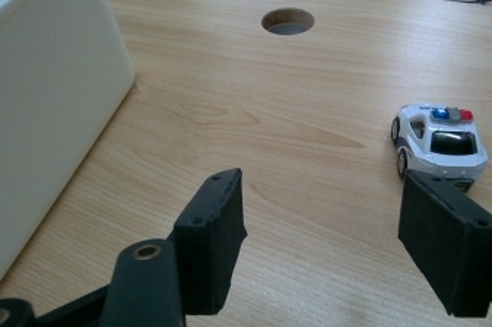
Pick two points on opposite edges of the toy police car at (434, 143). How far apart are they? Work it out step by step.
True size ≈ 5.4 cm
Endpoints: (391, 135), (487, 154)
Size in the image = √((487 - 391)² + (154 - 135)²) = 98 px
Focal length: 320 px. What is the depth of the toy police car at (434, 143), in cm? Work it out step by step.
Depth = focal length × true size / size in the image = 320 × 5.4 / 98 = 17.6 cm
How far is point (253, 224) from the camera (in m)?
0.171
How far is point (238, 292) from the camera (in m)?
0.150
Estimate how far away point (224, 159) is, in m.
0.198
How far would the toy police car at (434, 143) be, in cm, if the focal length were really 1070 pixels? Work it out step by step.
Depth = focal length × true size / size in the image = 1070 × 5.4 / 98 = 59.0 cm
